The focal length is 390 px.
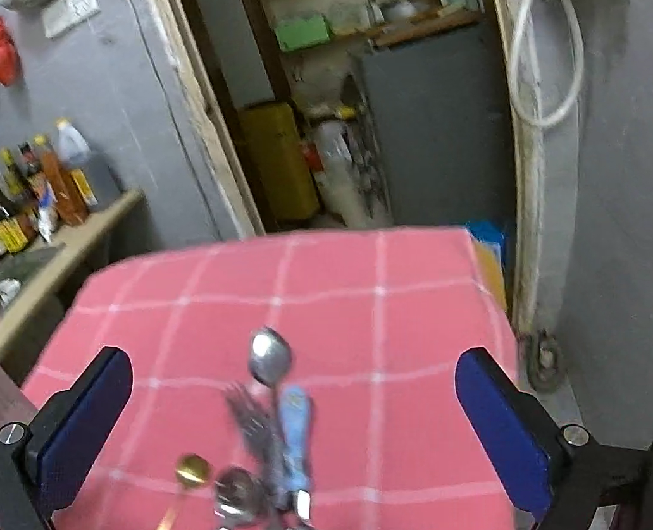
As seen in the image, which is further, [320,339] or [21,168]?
[21,168]

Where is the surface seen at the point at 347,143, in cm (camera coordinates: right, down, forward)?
(10.0, -55.5, 172.8)

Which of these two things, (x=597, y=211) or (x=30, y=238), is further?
(x=30, y=238)

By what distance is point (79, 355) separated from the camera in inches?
15.24

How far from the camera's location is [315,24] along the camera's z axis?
1.593m

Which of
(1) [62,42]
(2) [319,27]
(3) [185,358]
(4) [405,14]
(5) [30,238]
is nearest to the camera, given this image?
(3) [185,358]

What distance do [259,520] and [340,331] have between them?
0.597ft

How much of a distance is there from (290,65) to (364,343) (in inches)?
75.69

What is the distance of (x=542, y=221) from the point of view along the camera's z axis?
2.816ft

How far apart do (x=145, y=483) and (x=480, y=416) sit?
0.927ft

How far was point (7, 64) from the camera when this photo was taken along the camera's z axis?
0.635 metres

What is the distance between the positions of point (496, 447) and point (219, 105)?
0.913 meters

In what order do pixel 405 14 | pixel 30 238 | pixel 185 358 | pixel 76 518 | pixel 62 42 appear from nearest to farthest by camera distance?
1. pixel 76 518
2. pixel 185 358
3. pixel 62 42
4. pixel 30 238
5. pixel 405 14

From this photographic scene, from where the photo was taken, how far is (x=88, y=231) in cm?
76.1

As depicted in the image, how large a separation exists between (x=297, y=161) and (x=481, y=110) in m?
0.919

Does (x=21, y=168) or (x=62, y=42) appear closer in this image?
(x=62, y=42)

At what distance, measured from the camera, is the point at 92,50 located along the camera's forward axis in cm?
68.5

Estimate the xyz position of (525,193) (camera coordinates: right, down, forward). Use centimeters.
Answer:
(48.5, -16.3, 84.6)

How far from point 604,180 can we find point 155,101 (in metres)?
0.990

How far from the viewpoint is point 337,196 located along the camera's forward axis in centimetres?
183.7

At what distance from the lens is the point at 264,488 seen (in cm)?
23.2

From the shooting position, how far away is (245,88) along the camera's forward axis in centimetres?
187.4

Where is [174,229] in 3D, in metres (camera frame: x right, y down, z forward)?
(-0.398, -0.090, 0.966)
